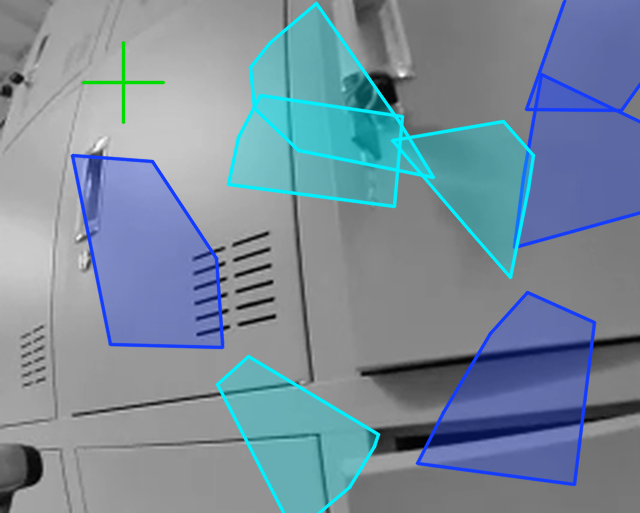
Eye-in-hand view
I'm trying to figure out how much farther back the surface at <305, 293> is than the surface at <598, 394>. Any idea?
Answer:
8.6 cm more distance.
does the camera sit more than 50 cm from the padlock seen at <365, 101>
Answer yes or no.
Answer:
no
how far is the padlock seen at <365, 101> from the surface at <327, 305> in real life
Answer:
They're about 11.4 cm apart.
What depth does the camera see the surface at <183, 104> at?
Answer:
Close to 33.6 cm.
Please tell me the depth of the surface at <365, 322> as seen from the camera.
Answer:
Close to 18.4 cm.
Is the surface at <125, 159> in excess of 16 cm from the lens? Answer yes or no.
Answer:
yes
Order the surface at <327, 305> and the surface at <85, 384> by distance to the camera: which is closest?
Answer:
It looks like the surface at <327, 305> is nearer.
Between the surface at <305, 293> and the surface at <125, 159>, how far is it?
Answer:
Approximately 25.1 cm.
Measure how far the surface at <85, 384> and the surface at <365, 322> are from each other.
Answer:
I'd say 28.0 cm.
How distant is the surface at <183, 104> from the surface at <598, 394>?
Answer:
roughly 38.3 cm
